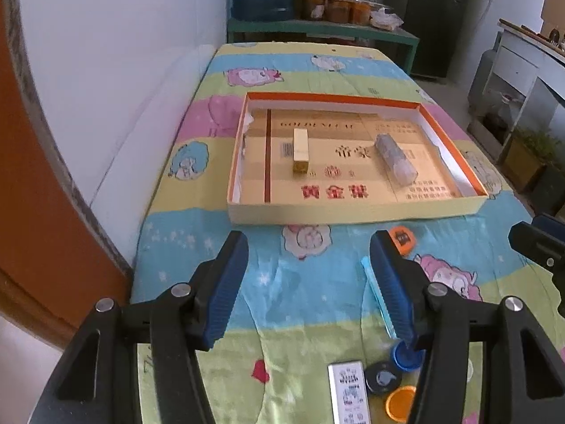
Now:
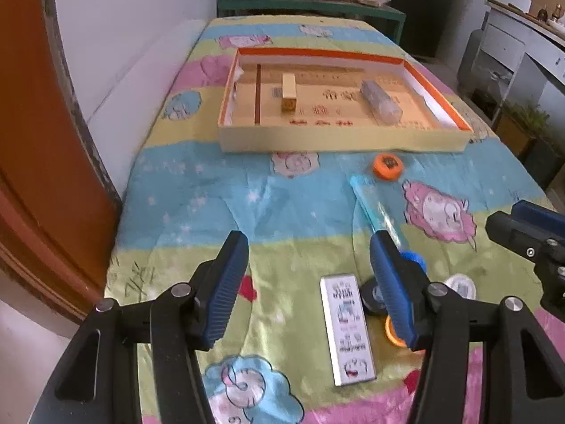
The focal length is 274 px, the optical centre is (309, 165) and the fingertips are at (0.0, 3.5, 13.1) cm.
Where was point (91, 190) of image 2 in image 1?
[100, 265]
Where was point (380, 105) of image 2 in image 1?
[394, 165]
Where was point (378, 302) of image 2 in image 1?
[381, 386]
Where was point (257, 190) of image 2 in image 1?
[268, 273]
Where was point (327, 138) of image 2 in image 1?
[340, 213]
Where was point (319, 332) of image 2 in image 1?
[325, 410]
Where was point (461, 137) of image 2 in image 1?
[475, 202]
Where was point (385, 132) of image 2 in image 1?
[399, 203]
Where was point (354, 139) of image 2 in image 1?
[368, 212]
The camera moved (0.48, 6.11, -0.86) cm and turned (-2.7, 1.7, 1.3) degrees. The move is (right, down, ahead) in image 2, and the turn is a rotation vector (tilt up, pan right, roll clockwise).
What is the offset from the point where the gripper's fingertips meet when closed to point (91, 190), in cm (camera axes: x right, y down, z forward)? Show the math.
Match in image 1: (100, 265)
Lens distortion: too large to triangulate
Estimated depth: about 17.1 cm
Right of the camera: about -17.9 cm
Down from the camera: about 2.1 cm
From the fingertips = (right, down, depth) - fingertips = (-17.9, 2.1, 17.1) - (0.0, 3.5, 13.1) = (-17.9, -1.4, 4.0) cm
Between the fingers? no
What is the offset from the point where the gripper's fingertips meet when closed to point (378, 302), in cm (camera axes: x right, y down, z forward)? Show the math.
Match in image 1: (381, 386)
Lens distortion: too large to triangulate
Estimated depth: about 16.4 cm
Right of the camera: about 4.7 cm
Down from the camera: about 9.3 cm
From the fingertips = (right, down, depth) - fingertips = (4.7, 9.3, 16.4) - (0.0, 3.5, 13.1) = (4.7, 5.8, 3.3) cm
Between the fingers? no
